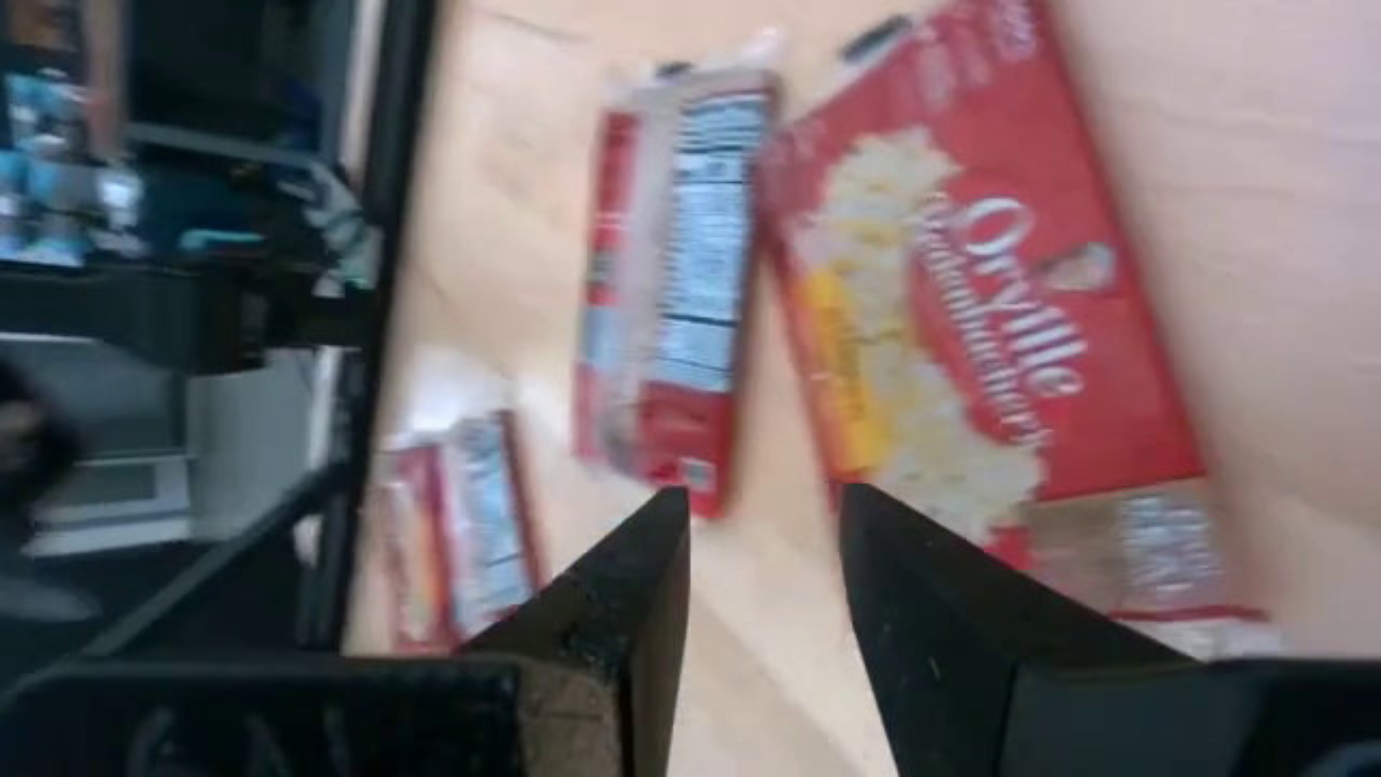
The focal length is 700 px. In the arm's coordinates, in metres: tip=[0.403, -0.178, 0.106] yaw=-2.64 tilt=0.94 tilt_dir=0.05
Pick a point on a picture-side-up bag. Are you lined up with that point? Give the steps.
Picture-side-up bag: at (974, 370)
Going straight down, the gripper lands at: (1033, 472)
Gap right in the picture ≈ -0.014 m
Gap up in the picture ≈ 0.025 m
Picture right, in the arm's axes = (cos(yaw), sin(yaw)) = (cos(-2.64), sin(-2.64)) = (-0.877, -0.481)
Picture up, in the arm's axes = (-sin(yaw), cos(yaw)) = (0.481, -0.877)
Move = gap right · picture right + gap up · picture up = -0.014 · (-0.877, -0.481) + 0.025 · (0.481, -0.877) = (0.024, -0.015) m
Goal = tip + move = (0.403, -0.178) + (0.024, -0.015) = (0.427, -0.193) m
Distance to move = √(0.024² + (-0.015)²) = 0.028 m
Lined up (within 0.02 m)? 0.028 ≥ 0.02, so no
